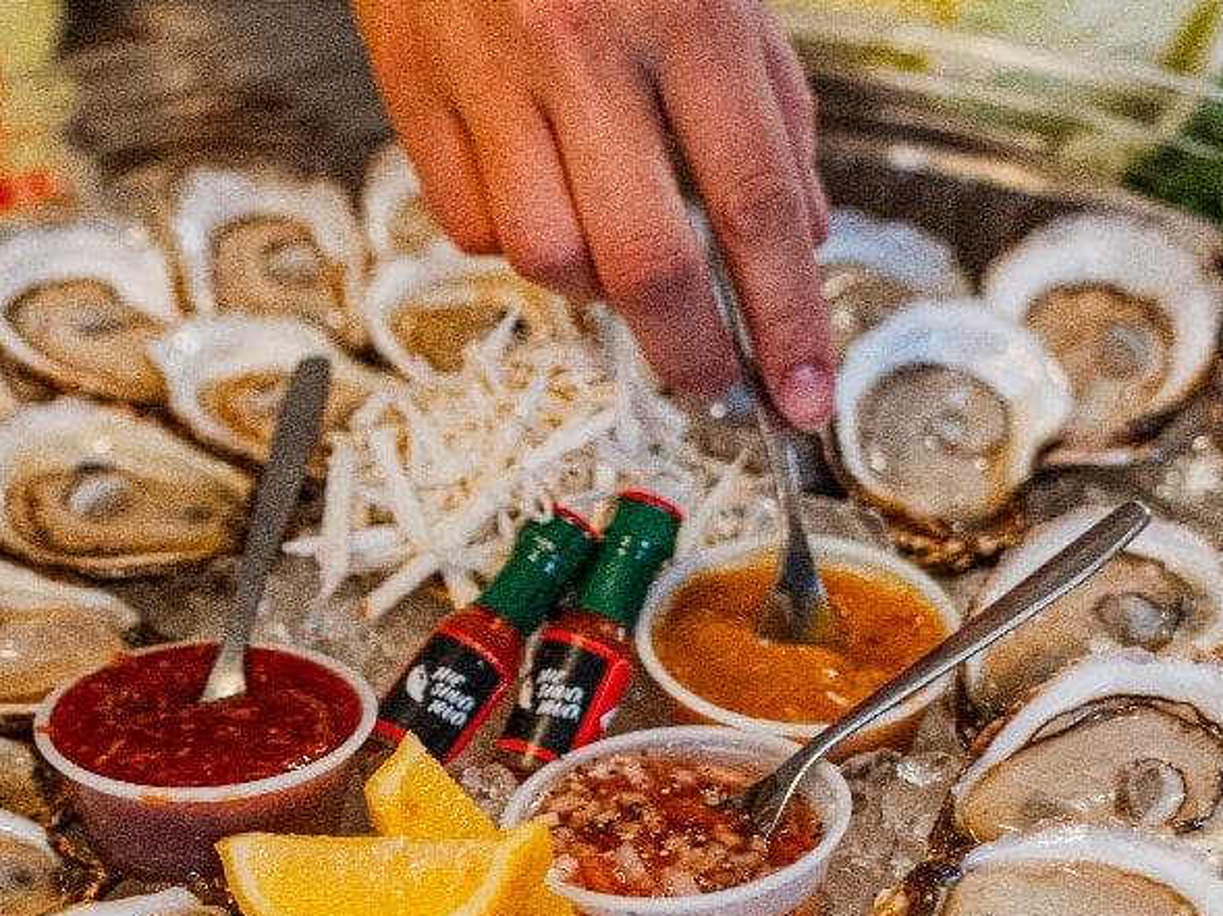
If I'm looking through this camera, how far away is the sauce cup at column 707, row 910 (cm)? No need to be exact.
The depth is 62 cm.

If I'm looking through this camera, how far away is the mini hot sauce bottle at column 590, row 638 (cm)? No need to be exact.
The depth is 70 cm.

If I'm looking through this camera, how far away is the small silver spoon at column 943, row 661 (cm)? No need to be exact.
The depth is 67 cm.

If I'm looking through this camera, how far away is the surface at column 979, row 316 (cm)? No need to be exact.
The depth is 79 cm.

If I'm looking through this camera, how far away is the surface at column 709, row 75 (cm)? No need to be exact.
The depth is 62 cm.

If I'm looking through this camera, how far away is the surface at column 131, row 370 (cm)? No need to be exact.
The depth is 80 cm.

